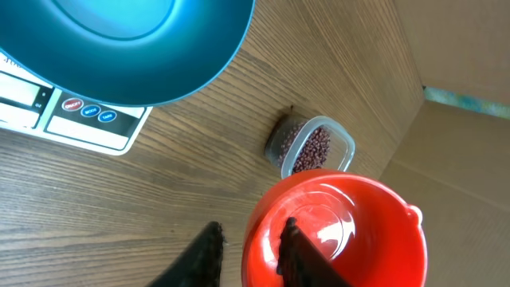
Moving the white scale at (43, 112) the least distance sideways to touch a side border, which border, right or left, would it touch? Answer: left
Which side of the frame, right or left, is free of the white scale at (43, 112)? Answer: right
